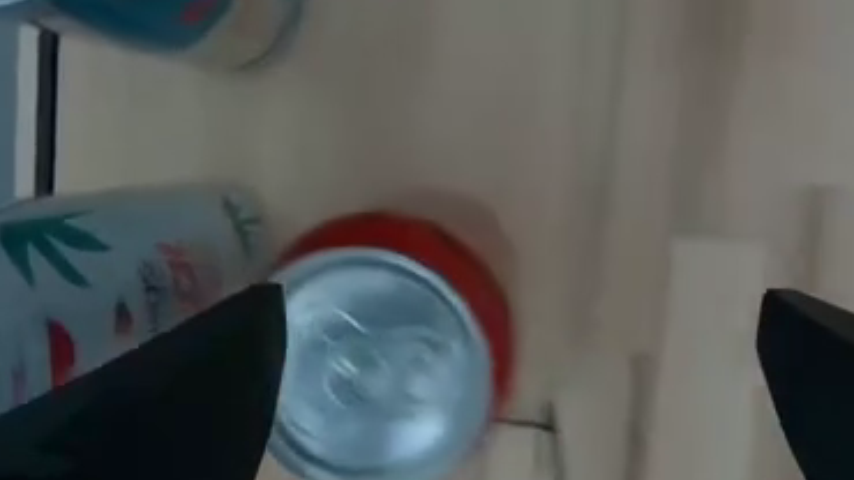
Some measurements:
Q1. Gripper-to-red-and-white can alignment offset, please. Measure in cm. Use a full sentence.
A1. Centering the claw on the red-and-white can means moving it 2.7 centimeters to the left and 3.7 centimeters down.

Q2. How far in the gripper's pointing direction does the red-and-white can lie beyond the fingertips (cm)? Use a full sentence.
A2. Measured along the approach axis, the fingertips are short of the red-and-white can by 4.0 centimeters.

